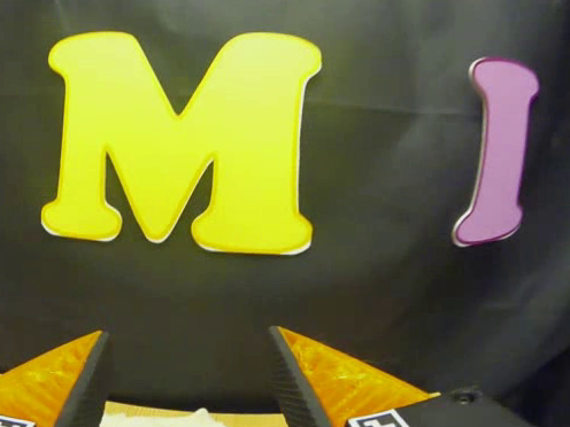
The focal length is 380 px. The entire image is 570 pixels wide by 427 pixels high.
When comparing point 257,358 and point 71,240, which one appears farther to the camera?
point 257,358

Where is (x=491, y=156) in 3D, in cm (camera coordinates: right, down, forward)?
(31.9, -8.2, 49.3)

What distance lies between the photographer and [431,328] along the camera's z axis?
1.802 feet

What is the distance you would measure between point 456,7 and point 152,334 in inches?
28.81

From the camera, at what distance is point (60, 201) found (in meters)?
0.419

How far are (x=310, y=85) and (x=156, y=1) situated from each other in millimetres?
250

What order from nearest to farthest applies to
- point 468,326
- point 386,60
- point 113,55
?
point 113,55, point 386,60, point 468,326

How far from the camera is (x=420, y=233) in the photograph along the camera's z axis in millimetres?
501

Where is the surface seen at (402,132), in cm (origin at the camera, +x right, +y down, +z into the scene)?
(16.3, -11.6, 47.1)

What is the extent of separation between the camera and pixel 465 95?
0.475 m

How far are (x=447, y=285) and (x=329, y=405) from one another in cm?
50.9

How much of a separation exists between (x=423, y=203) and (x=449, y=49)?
10.22 inches

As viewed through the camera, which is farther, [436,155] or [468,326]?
[468,326]

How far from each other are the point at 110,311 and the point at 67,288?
0.073 metres

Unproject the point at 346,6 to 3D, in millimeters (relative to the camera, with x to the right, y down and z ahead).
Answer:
(106, -321, 442)

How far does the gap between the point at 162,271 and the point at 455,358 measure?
1.769 feet

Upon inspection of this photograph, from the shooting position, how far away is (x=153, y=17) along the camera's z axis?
15.93 inches

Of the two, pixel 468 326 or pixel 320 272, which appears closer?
pixel 320 272

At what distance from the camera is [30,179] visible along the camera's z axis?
404 millimetres

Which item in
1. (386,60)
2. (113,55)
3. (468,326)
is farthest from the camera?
(468,326)

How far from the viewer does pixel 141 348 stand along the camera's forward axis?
48.1cm

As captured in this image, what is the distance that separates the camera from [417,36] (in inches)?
18.11

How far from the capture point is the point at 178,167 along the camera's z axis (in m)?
0.436
